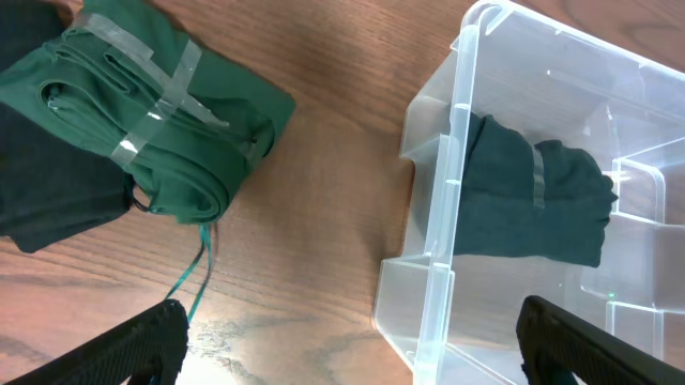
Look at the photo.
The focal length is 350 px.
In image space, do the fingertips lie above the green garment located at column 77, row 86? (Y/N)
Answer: N.
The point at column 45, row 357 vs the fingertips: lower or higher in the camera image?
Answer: The point at column 45, row 357 is lower in the camera image.
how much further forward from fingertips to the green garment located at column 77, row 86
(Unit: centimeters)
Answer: The remaining forward travel before the fingers are even with the green garment located at column 77, row 86 is 15.0 cm.
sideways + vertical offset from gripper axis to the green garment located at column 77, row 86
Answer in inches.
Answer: Aligning the claw with the green garment located at column 77, row 86 in the end effector's frame takes 6.5 in left and 1.5 in up.
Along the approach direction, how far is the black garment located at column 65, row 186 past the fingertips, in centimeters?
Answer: Counting only the direction the gripper points, the black garment located at column 65, row 186 is ahead of the jaw tips by 15.0 cm.
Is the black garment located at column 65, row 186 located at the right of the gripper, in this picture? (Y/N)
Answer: N.
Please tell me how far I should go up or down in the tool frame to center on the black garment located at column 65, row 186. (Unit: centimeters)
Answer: The up/down offset of the black garment located at column 65, row 186 from the tool axis, in the end effector's frame, is 3.1 cm down.
